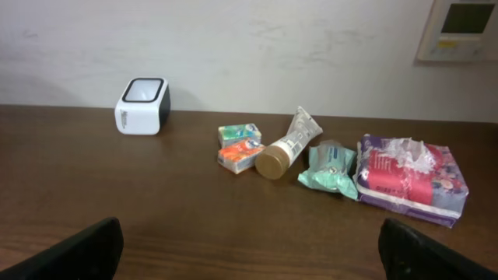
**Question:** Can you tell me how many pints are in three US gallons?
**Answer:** There are 24 US pints in three US gallons.

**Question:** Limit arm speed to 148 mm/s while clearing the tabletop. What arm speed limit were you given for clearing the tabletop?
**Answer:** 148 mm/s

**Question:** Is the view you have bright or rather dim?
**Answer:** Rather dim.

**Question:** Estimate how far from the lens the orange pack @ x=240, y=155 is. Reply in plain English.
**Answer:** It's roughly 415mm from the lens.

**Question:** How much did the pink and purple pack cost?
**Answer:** I can't tell from the photo.

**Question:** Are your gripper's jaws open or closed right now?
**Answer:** They are open, with a wide gap between them.

